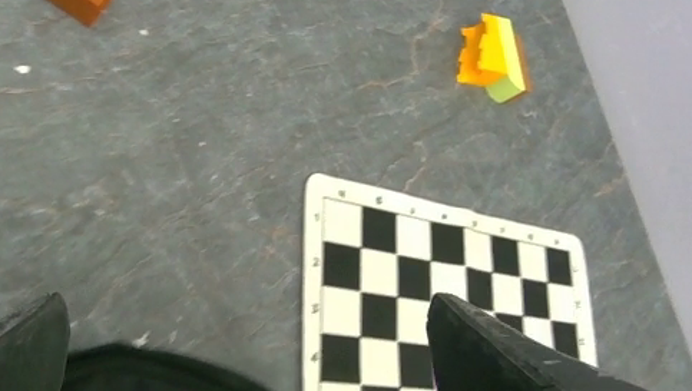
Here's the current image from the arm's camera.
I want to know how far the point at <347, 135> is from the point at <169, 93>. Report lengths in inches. 6.3 in.
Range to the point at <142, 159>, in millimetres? 433 mm.
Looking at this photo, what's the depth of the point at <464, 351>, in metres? 0.128 m.
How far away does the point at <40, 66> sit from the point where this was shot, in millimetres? 410 mm.
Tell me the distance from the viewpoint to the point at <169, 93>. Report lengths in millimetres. 461 mm.
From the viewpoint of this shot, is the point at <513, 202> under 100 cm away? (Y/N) Y.
